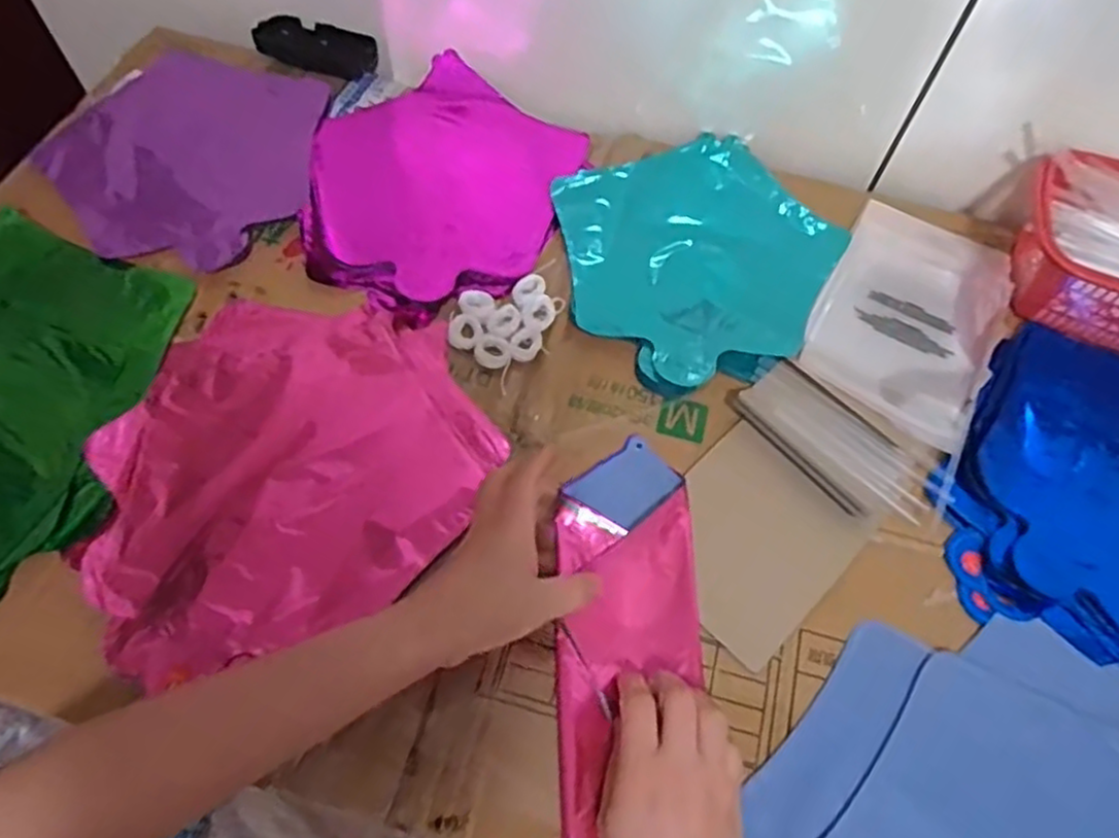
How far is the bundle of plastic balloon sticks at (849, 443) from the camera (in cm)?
49.0
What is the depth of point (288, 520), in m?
0.473
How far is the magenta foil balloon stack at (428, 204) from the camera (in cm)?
60.5
